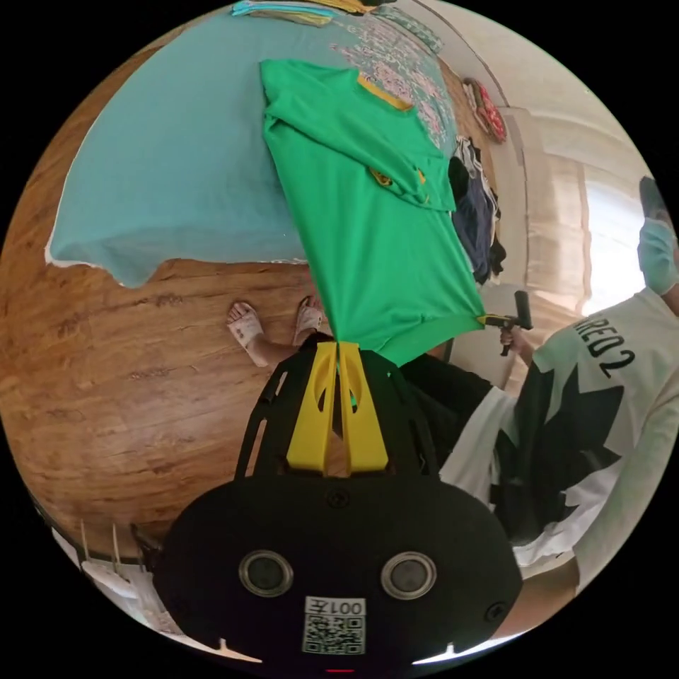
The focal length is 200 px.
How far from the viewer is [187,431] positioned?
2.025 feet

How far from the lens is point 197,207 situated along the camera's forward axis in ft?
0.515

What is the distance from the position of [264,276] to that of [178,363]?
17.54 inches

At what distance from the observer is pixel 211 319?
60.5 centimetres

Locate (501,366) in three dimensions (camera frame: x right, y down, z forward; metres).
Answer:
(1.523, 0.198, 1.540)

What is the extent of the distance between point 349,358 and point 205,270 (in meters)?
0.686

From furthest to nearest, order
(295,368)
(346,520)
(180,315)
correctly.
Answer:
1. (180,315)
2. (295,368)
3. (346,520)

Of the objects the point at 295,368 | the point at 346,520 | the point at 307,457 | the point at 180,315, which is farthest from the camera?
the point at 180,315

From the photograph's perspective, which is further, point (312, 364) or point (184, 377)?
point (184, 377)

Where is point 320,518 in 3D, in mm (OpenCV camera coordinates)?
(-6, 46, 41)

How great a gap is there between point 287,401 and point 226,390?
77.1 cm

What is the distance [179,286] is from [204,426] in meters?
0.543

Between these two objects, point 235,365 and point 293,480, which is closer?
point 293,480

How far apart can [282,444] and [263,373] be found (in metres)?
0.789

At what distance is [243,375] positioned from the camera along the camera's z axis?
734mm

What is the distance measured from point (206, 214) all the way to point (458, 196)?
0.758 m

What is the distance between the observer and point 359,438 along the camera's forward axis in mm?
70

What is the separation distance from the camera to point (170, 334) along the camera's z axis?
1.701 ft

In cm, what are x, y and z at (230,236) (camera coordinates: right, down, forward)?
(-15.2, -14.9, 22.4)

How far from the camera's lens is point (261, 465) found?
5.9 cm

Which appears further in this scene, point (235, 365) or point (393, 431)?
point (235, 365)

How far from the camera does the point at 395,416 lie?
0.078 metres

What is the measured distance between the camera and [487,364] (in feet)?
5.555
